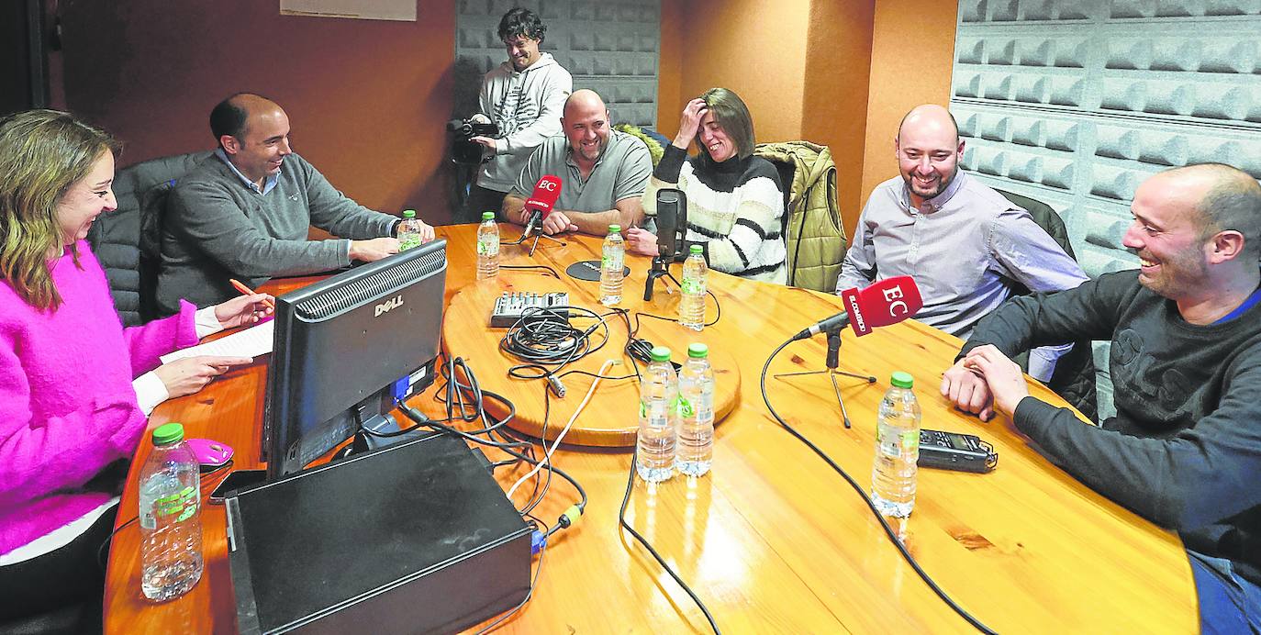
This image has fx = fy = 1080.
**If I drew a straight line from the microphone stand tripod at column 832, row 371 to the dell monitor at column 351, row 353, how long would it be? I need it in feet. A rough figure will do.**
3

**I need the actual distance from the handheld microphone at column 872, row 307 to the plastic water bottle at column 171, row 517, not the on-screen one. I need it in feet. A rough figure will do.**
4

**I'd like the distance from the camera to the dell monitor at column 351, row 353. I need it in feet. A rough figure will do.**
5

